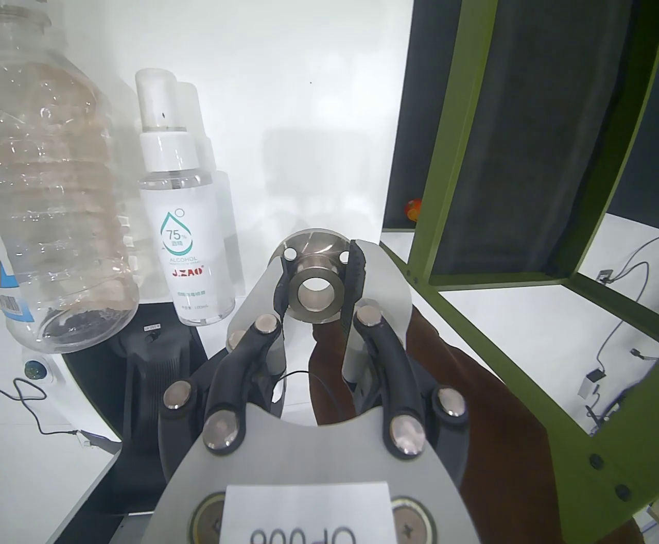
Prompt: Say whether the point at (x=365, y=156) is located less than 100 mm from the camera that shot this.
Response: No

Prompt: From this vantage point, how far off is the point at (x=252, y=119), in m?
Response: 0.145

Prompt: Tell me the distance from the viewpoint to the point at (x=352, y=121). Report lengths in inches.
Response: 6.0

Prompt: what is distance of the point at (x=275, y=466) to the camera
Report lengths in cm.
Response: 5.3

